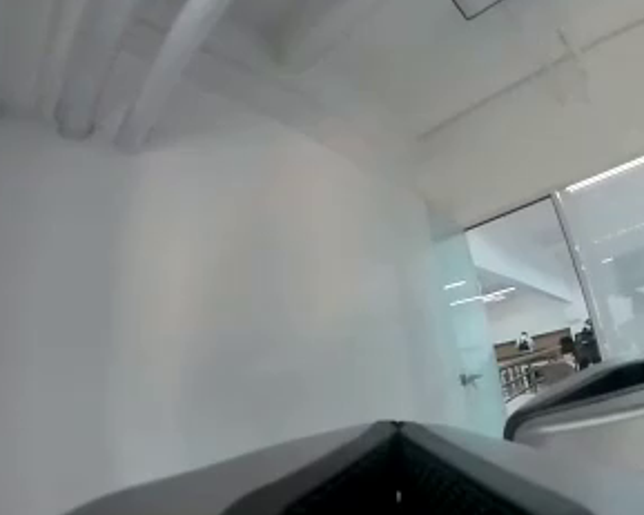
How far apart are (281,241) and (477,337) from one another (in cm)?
165.9

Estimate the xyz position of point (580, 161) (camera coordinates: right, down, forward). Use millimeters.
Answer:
(1960, -764, 2058)

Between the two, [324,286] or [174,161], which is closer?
[174,161]

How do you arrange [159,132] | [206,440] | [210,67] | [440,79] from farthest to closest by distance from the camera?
[440,79], [210,67], [159,132], [206,440]

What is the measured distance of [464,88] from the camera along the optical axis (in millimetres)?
2070

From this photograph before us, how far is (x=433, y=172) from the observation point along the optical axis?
8.299 ft

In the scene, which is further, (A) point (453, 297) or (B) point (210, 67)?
(A) point (453, 297)

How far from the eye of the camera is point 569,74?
1.742 m

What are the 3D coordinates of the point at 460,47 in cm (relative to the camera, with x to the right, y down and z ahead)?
(82.8, -135.2, 181.0)

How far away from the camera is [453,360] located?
6.497 ft

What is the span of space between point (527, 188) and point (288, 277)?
2.108m

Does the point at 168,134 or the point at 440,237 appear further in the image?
the point at 440,237

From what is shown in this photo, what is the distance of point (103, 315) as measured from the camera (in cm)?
97.5

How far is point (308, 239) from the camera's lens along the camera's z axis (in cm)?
155.6

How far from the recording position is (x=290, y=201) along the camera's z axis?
1.552 m

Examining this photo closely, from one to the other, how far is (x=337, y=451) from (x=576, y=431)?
8.4 centimetres

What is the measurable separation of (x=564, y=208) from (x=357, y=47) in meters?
2.018

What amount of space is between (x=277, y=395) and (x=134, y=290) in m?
0.621

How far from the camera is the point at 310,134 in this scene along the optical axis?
5.777ft

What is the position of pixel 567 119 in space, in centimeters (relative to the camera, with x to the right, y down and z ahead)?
(174.5, -103.8, 193.5)

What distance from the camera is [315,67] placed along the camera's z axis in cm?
193.0

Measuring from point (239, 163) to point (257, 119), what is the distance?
0.285 metres

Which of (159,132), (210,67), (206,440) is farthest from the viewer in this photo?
(210,67)
